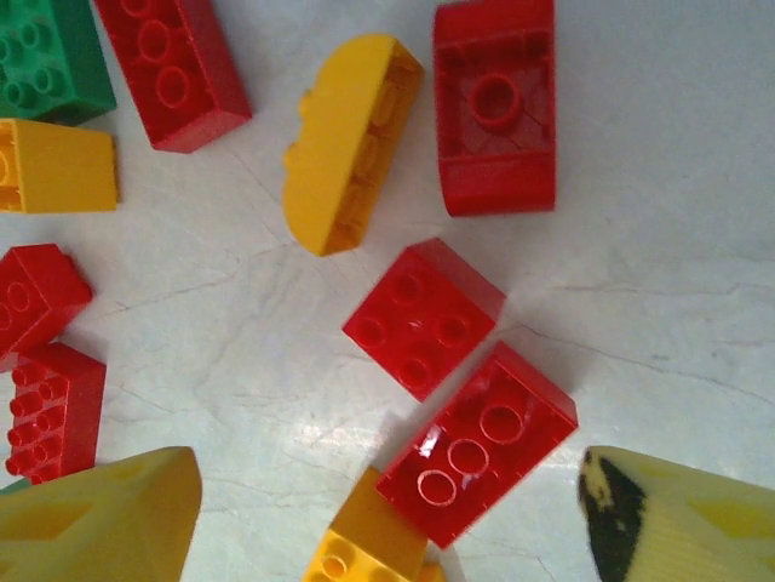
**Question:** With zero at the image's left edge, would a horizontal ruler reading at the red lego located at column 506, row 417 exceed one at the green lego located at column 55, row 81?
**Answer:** yes

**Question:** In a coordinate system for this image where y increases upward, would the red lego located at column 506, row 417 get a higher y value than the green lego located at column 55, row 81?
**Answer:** no

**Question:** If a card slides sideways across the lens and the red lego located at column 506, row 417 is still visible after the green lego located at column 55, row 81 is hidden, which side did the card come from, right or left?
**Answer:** left

